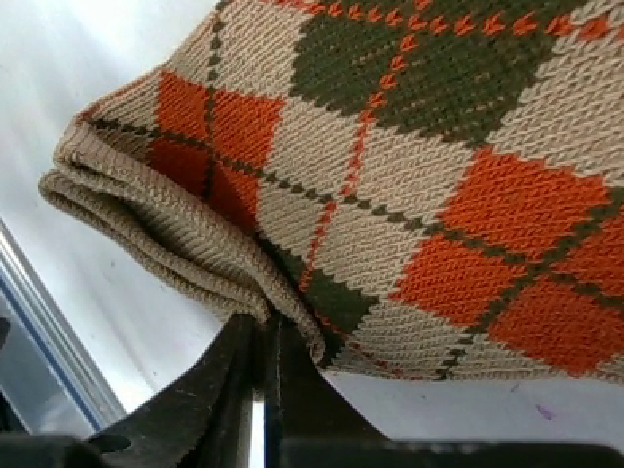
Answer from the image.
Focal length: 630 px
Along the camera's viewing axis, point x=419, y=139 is 4 in out.
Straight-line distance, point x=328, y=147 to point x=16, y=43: 6 in.
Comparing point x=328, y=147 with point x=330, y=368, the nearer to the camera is point x=328, y=147.
